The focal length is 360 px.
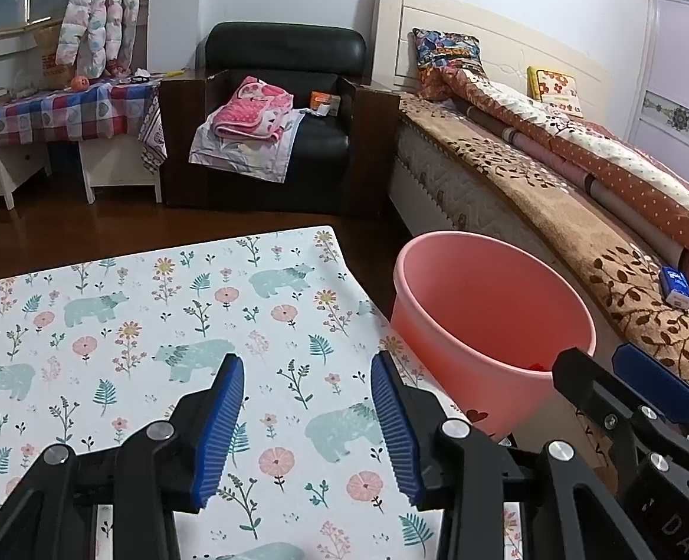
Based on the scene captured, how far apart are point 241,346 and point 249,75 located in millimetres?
1594

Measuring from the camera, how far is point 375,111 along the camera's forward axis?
125.5 centimetres

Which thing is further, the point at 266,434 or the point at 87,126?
the point at 87,126

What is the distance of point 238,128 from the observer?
3.814 feet

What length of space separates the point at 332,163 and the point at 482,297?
3.361 ft

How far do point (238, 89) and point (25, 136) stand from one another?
100.1cm

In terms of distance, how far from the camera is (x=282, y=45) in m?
1.48

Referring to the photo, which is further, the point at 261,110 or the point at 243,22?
the point at 243,22

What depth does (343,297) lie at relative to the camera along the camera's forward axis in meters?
0.34

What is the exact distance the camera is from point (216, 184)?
4.358 feet

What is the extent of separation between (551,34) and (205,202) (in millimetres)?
2296

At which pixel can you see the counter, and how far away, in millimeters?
[89, 343], 244 millimeters

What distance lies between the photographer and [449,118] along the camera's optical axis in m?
1.20

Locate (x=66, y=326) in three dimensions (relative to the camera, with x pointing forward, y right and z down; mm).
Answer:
(250, -242, 43)

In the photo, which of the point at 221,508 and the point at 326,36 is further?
the point at 326,36

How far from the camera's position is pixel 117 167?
1.28m

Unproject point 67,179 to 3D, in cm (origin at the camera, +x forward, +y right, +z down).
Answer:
(150.7, -149.9, -55.1)

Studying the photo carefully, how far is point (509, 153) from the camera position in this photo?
0.93 m
